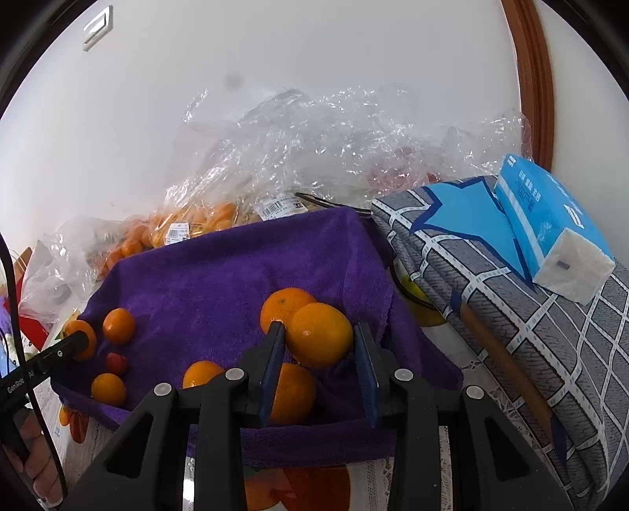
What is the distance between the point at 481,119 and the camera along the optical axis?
0.30 m

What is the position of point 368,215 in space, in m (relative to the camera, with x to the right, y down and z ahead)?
(0.050, -0.053, 0.239)

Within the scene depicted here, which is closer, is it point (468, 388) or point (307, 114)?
point (468, 388)

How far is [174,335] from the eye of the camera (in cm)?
18.8

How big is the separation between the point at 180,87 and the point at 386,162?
35.1 cm

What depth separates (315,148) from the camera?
0.31 meters

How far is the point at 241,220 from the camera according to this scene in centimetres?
28.5

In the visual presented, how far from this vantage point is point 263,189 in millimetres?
299

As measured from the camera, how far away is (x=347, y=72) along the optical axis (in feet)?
0.89

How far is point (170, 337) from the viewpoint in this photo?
18.6 cm

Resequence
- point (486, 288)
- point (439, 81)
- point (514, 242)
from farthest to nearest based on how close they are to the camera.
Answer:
1. point (439, 81)
2. point (514, 242)
3. point (486, 288)

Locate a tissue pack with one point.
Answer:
(550, 220)

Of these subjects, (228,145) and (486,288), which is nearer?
(486,288)

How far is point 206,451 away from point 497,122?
531 mm

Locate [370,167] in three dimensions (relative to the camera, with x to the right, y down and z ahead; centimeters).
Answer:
(6.8, -13.3, 29.8)

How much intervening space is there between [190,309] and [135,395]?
103 mm

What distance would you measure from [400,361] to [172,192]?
41.2 centimetres

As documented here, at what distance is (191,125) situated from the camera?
30.5 cm
